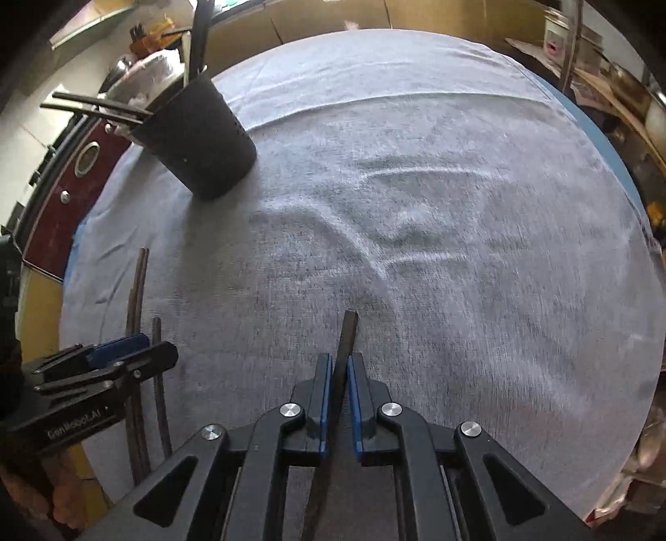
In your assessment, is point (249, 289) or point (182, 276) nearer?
point (249, 289)

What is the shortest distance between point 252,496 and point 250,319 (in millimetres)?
119

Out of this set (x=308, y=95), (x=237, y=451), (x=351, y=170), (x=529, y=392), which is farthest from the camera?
(x=308, y=95)

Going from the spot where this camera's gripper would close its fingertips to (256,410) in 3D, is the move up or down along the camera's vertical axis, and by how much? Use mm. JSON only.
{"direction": "down", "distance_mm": 33}

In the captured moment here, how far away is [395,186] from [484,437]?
15.1cm

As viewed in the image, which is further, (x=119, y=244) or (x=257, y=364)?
(x=119, y=244)

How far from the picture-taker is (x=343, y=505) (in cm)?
10.6

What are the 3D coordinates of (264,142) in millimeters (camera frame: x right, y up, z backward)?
(-71, 147, -210)

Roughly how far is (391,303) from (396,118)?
0.164 metres

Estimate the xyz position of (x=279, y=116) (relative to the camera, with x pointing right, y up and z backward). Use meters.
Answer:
(-0.062, 0.190, -0.221)

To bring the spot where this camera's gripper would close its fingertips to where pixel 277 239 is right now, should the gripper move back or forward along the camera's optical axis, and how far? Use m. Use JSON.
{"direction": "forward", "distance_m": 0.037}

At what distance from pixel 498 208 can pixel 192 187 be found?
24.4cm

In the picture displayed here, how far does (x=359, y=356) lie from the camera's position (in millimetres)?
119

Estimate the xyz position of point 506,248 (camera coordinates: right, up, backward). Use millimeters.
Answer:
(101, 27, -127)

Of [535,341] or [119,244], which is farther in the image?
[119,244]

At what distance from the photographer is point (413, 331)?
128 millimetres

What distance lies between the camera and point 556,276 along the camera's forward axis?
11.3 centimetres

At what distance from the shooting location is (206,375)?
0.493ft

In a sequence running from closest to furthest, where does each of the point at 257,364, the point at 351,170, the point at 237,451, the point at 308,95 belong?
the point at 237,451 → the point at 257,364 → the point at 351,170 → the point at 308,95

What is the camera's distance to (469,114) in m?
0.165

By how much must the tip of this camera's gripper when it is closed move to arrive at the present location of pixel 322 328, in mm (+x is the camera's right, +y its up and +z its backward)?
(-9, 17, -11)

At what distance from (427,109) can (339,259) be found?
16.8cm

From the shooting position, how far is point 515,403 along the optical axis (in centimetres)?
10.2

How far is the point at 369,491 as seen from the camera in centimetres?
10.6

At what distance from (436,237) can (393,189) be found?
0.045 meters

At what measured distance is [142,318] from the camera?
18.3 centimetres

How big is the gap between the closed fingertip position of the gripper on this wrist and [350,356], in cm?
1.3
